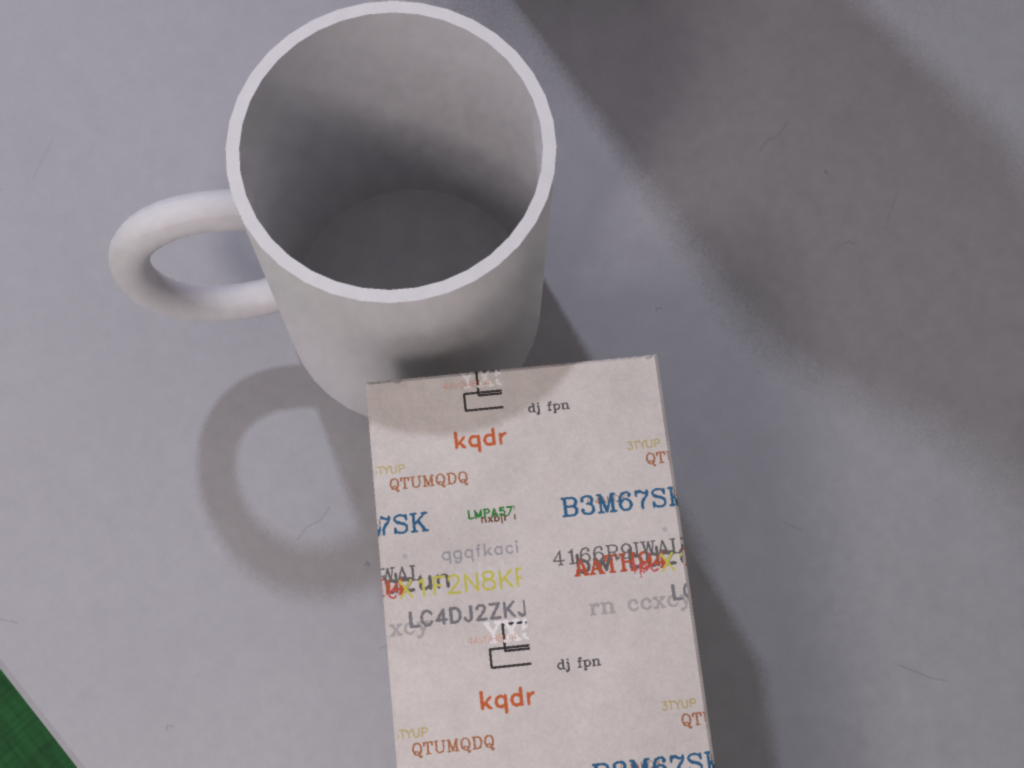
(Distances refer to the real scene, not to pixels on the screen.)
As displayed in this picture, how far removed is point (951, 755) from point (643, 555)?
4.94 inches

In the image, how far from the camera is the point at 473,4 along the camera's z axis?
0.455 metres

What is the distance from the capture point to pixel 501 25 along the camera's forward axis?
45.3 centimetres

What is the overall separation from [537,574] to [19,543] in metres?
0.163

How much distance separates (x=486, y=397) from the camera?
339mm

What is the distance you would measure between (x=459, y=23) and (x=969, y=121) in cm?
18.7

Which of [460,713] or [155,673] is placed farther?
[155,673]

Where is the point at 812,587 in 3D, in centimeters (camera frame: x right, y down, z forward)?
(8.3, 5.6, 40.5)

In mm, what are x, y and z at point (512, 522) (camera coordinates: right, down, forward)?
(0, 31, 331)

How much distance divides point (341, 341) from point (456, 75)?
7.2cm

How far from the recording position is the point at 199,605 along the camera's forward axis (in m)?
0.401

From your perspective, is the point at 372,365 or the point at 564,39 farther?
the point at 564,39

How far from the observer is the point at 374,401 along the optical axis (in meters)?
0.338

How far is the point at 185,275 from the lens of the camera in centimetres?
42.8

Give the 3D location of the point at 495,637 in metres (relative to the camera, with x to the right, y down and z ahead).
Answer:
(-0.004, 0.056, 0.323)

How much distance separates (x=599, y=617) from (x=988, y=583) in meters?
0.140

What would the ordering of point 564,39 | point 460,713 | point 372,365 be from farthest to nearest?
point 564,39 > point 372,365 > point 460,713

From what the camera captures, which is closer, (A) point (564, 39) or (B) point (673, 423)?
(B) point (673, 423)

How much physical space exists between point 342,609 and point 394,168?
125mm

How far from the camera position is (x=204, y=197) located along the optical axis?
338mm

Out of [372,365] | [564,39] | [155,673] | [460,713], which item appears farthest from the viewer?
[564,39]

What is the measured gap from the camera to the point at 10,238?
0.431 metres

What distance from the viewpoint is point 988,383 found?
42.3 centimetres
